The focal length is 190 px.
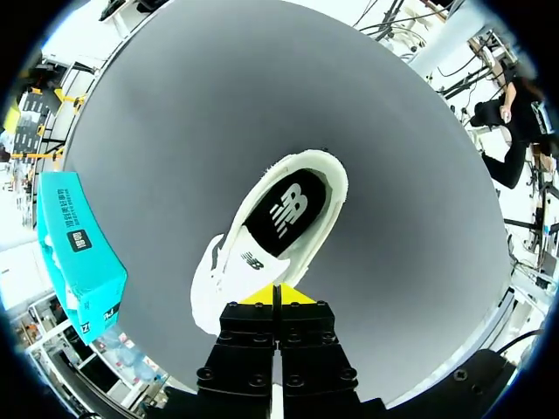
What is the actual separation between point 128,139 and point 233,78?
0.796ft

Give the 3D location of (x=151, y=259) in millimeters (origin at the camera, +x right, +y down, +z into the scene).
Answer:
(-235, 85, 277)

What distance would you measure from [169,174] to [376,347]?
1.624ft

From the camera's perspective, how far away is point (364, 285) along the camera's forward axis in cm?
24.6

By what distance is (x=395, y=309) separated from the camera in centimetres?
24.5

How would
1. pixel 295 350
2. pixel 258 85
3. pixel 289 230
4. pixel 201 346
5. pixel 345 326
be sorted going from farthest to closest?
1. pixel 201 346
2. pixel 345 326
3. pixel 258 85
4. pixel 289 230
5. pixel 295 350

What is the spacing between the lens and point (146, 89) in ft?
0.809

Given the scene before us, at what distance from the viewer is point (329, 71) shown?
21.6 cm

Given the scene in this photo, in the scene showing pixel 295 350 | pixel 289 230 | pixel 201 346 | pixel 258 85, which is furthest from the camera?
pixel 201 346

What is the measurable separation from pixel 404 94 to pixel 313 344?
353 millimetres

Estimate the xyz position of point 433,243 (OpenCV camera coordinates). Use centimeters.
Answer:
(26.4, 5.1, 22.7)

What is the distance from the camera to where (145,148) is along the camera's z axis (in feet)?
0.845

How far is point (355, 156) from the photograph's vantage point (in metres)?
0.229

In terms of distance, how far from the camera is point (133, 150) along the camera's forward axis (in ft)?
0.856

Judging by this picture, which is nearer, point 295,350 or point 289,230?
point 295,350

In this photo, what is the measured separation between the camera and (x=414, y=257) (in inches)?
9.19

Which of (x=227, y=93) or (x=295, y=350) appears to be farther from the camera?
(x=227, y=93)

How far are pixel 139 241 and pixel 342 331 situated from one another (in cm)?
40.5

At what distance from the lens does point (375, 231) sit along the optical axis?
0.236m

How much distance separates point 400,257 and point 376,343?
0.183 meters

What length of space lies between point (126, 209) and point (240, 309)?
1.144 ft

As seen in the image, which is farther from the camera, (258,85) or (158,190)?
(158,190)

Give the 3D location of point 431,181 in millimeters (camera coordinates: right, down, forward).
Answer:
(246, -53, 218)
